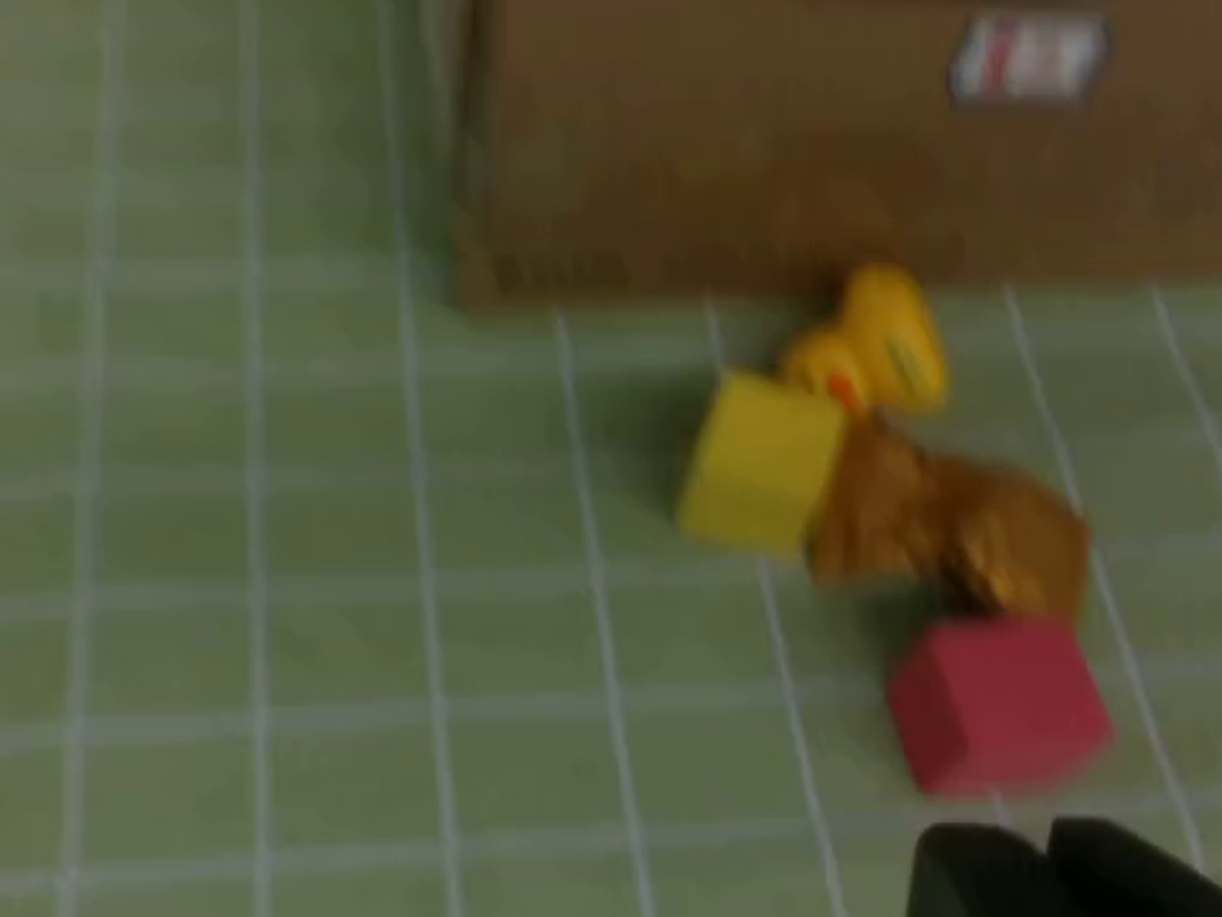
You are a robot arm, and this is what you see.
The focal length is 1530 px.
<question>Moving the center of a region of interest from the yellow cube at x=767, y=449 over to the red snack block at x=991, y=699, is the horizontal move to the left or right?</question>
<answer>Right.</answer>
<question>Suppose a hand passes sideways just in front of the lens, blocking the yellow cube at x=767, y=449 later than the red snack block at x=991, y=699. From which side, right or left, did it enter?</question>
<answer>Right.</answer>
